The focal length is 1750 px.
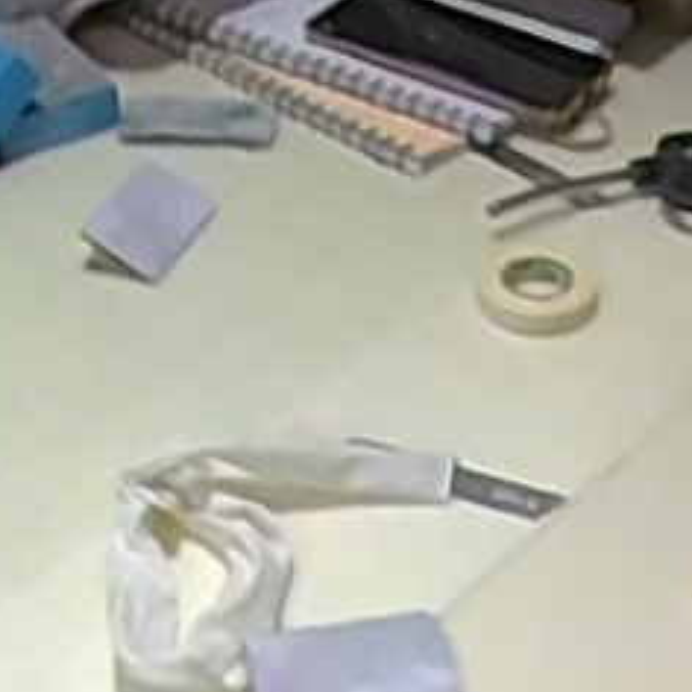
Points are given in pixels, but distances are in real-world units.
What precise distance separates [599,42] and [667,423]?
270mm

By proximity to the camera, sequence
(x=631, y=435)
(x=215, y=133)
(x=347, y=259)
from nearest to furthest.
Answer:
1. (x=631, y=435)
2. (x=347, y=259)
3. (x=215, y=133)

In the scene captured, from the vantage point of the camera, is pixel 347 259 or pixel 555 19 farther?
pixel 555 19

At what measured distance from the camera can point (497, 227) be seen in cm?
83.4

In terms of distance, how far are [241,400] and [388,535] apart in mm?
83

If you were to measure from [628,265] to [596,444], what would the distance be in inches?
4.80

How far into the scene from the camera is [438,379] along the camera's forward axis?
0.751 metres

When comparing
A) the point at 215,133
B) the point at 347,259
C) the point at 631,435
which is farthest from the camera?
the point at 215,133

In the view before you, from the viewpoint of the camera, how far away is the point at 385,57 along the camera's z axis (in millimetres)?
933

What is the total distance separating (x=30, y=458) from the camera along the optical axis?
70.7cm

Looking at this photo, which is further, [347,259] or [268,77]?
[268,77]

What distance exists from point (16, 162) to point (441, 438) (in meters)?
0.287

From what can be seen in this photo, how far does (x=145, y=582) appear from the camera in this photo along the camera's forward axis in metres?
0.657

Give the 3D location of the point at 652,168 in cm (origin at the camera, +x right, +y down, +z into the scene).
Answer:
(15.0, -8.7, 84.6)

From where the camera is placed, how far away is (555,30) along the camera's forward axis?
0.926m

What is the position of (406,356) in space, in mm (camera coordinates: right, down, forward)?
(26, 4, 760)

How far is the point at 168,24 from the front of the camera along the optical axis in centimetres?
97.3

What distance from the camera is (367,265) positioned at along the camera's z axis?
808 mm

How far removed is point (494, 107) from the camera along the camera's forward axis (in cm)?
89.2

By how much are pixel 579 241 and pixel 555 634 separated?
0.228 m

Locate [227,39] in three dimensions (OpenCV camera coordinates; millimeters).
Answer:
(-65, -168, 958)

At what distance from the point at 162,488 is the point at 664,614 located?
0.651 ft
